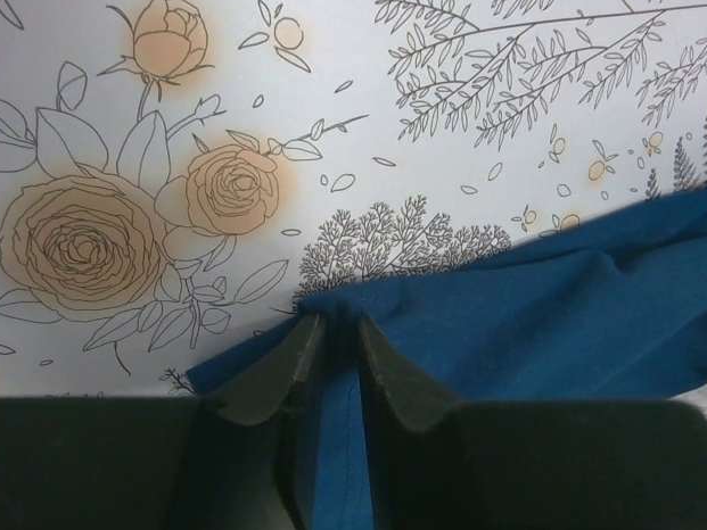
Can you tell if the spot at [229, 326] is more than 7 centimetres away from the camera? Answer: yes
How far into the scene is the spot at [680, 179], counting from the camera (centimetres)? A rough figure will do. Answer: Estimated at 21 centimetres.
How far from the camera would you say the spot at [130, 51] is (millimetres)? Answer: 102 millimetres, roughly.
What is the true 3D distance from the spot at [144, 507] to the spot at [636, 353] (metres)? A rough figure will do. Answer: Around 0.22 metres, point to point.
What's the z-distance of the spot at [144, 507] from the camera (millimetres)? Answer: Around 28 millimetres.
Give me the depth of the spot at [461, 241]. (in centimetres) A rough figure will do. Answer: Close to 17 centimetres.
